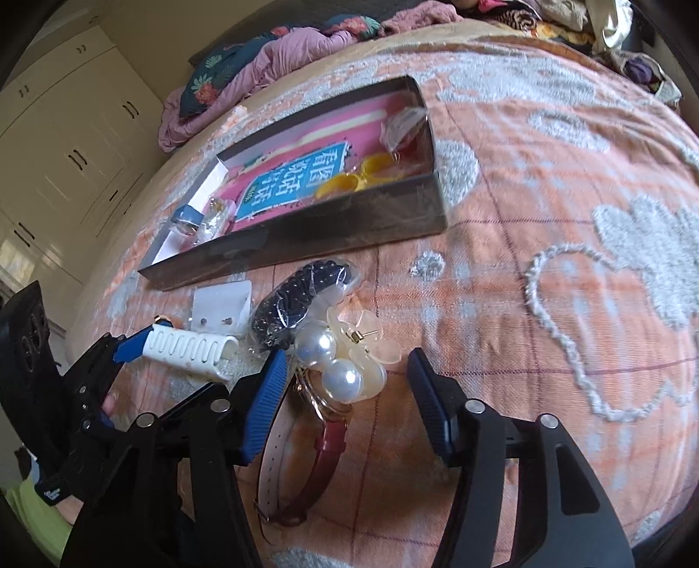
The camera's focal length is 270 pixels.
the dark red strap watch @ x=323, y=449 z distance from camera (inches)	4
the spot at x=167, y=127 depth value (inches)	47
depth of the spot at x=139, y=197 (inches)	42
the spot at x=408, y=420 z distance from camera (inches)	4
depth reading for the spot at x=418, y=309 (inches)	5
